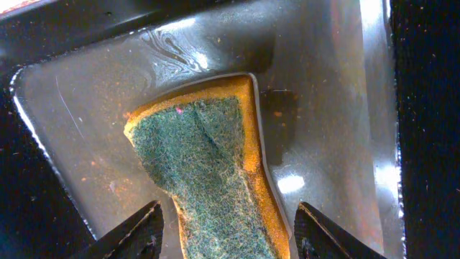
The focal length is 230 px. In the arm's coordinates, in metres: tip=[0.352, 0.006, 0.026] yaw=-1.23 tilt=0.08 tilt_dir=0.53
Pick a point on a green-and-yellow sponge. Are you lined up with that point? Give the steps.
Green-and-yellow sponge: pixel (208, 165)
Spot straight below the gripper: (227, 209)
Gap right in the picture ≈ -0.008 m
Gap up in the picture ≈ 0.021 m
Picture right, in the arm's axes = (cos(yaw), sin(yaw)) = (cos(-1.23), sin(-1.23)) = (0.334, -0.942)
Picture up, in the arm's axes = (-sin(yaw), cos(yaw)) = (0.942, 0.334)
Move = gap right × picture right + gap up × picture up = -0.008 × (0.334, -0.942) + 0.021 × (0.942, 0.334) = (0.017, 0.015) m
Goal = tip + move = (0.352, 0.006) + (0.017, 0.015) = (0.369, 0.021) m
Distance to move = √(0.017² + 0.015²) = 0.023 m
Lined up (within 0.02 m)? 0.023 ≥ 0.02, so no
